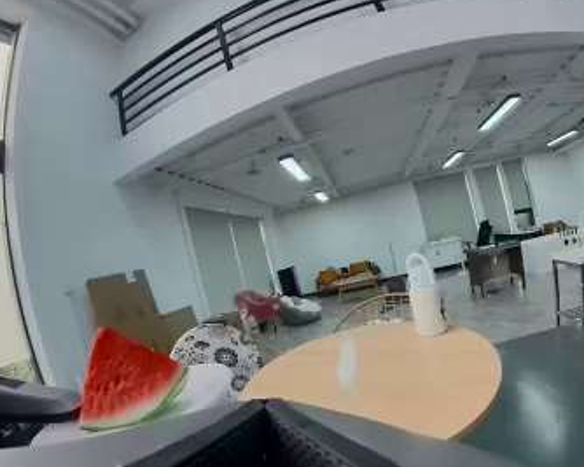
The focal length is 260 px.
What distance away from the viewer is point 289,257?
5.83 meters

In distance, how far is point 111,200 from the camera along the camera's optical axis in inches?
100.54

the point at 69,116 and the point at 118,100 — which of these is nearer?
the point at 69,116

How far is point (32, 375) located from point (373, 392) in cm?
272.2

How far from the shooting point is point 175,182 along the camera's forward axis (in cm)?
365.6

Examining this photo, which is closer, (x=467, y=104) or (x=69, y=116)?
(x=69, y=116)

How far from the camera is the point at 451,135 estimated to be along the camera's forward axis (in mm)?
3971

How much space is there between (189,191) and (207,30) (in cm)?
226.5

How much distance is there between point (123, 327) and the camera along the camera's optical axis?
202.6 centimetres

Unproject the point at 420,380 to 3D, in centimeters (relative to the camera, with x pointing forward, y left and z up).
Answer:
(42.2, -24.5, -26.3)

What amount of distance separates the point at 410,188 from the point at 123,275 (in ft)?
17.66

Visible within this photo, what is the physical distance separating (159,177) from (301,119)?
2.00 m

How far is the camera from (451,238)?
5.35 metres

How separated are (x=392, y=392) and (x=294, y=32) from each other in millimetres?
2831

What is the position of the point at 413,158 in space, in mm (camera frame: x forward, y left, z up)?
(4662, -2205, 1395)

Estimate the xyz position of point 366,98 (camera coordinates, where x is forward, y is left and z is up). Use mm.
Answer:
(2809, -826, 1491)

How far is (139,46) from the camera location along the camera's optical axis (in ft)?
9.47

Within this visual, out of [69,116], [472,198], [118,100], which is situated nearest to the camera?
[69,116]

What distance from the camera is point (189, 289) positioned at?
3373 mm

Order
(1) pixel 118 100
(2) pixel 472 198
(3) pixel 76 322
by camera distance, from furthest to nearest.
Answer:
(2) pixel 472 198
(1) pixel 118 100
(3) pixel 76 322

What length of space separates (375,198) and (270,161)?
2.77 meters

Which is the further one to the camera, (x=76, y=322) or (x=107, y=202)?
(x=107, y=202)

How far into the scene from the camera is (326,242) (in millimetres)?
5840
